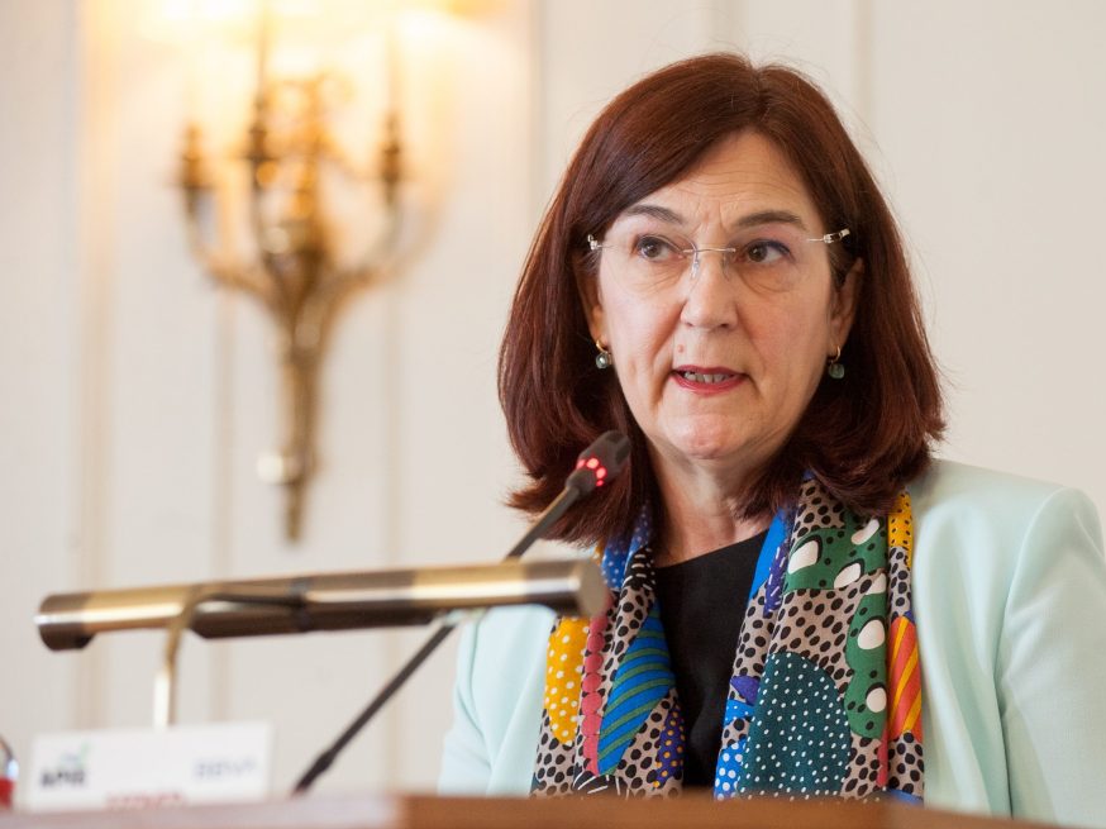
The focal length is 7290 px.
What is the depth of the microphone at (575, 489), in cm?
365.5
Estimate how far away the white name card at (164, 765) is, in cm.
343.7
